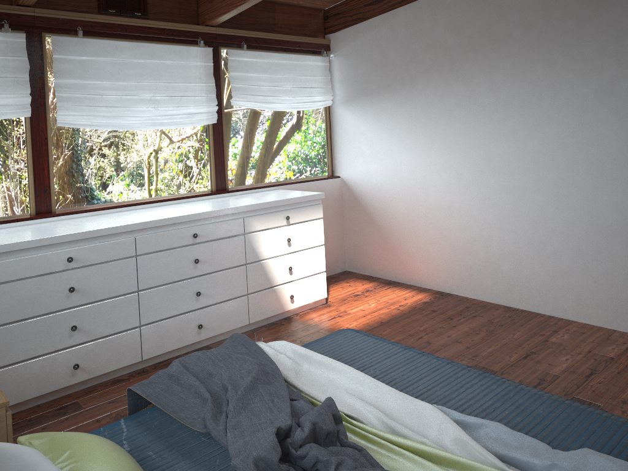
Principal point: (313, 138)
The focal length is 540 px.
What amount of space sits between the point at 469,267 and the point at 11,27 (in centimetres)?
366

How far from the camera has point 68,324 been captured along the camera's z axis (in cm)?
291

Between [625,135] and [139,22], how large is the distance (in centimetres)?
337

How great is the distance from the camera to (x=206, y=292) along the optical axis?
11.5 ft

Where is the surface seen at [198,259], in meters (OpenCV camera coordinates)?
(-0.75, 0.78, 3.45)

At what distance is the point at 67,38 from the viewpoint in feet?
11.7

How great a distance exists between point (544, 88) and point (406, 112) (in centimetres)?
120

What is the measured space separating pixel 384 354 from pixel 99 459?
1.41 metres

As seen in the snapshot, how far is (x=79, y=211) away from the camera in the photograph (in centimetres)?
355

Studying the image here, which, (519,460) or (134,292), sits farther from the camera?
(134,292)

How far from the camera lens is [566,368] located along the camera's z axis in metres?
2.93

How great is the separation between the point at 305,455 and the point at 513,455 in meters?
0.64

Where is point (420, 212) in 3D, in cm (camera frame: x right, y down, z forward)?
(90, 63, 452)

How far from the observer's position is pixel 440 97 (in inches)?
170

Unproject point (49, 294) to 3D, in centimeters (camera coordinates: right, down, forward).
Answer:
(-141, 83, 285)

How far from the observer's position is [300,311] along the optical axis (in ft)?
13.3

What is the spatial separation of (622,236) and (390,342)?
176cm

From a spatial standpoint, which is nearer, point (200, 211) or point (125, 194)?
point (200, 211)

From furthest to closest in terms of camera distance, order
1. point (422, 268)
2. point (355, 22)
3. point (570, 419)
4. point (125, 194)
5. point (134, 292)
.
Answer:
1. point (355, 22)
2. point (422, 268)
3. point (125, 194)
4. point (134, 292)
5. point (570, 419)

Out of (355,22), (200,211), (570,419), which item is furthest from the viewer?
(355,22)

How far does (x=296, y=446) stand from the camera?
5.05 ft

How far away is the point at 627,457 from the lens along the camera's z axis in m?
1.68

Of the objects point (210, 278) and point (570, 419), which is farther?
point (210, 278)
